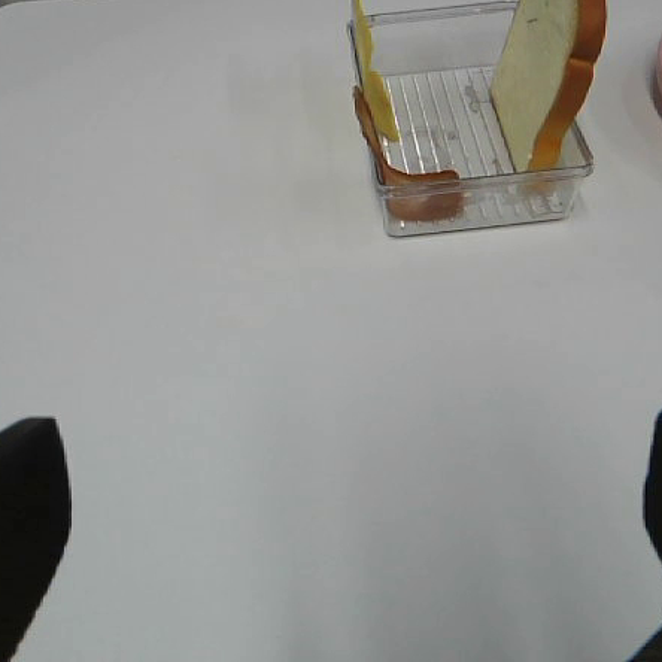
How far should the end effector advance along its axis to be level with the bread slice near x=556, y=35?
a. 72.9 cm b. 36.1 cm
b.

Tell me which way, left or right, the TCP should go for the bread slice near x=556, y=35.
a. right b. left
a.

